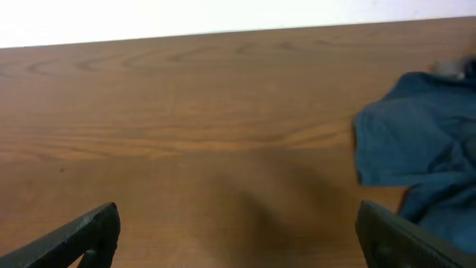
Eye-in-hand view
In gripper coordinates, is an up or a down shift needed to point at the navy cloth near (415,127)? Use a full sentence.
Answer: In the gripper's own frame, pointing straight at the navy cloth near (415,127) requires the gripper to move down.
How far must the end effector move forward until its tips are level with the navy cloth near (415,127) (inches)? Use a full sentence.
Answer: Counting only the direction the gripper points, the navy cloth near (415,127) is ahead of the jaw tips by 7.8 in.
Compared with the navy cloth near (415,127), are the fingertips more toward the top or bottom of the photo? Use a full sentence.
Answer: The fingertips are nearer the bottom of the photo than the navy cloth near (415,127).
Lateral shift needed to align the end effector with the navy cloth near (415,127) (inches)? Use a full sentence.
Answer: Measured left/right from the fingertips, the navy cloth near (415,127) sits 8.6 in right.
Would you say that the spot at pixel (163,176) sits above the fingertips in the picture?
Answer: Yes.
